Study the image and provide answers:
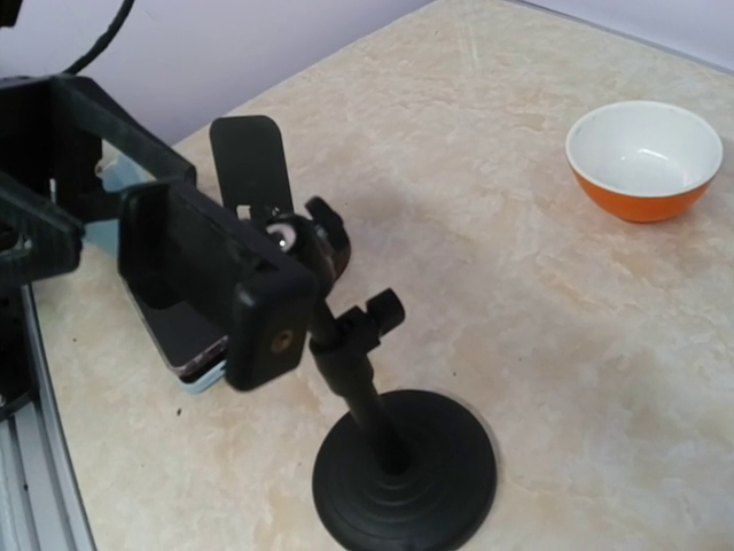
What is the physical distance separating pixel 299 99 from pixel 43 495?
51.8 centimetres

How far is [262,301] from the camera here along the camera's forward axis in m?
0.147

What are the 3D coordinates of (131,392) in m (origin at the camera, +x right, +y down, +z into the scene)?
(-0.187, 0.094, 0.453)

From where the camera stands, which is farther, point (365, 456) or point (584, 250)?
point (584, 250)

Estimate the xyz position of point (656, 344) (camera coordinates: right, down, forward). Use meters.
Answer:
(0.193, 0.045, 0.358)

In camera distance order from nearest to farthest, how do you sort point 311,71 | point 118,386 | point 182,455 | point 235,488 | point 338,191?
point 235,488, point 182,455, point 118,386, point 338,191, point 311,71

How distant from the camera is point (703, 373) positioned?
1.098 feet

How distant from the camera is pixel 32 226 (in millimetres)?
156

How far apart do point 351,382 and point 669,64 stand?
52.7 centimetres

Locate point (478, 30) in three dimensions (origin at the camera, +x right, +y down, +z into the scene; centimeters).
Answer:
(15.0, -31.4, 70.8)

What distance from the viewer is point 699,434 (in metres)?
0.311

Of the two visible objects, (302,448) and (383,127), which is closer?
(302,448)

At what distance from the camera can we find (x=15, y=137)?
0.211m

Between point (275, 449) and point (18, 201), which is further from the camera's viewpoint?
point (275, 449)

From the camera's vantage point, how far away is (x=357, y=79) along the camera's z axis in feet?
2.289

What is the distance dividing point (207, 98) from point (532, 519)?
656 millimetres

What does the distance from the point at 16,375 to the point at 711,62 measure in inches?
30.44

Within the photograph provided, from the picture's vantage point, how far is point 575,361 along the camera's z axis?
36.8cm

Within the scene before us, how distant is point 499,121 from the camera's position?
0.563 m

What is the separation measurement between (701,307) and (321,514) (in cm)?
28.4

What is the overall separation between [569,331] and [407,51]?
0.469 metres

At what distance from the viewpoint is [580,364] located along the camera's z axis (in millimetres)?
365

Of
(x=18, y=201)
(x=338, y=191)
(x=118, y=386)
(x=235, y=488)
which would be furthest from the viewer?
(x=338, y=191)
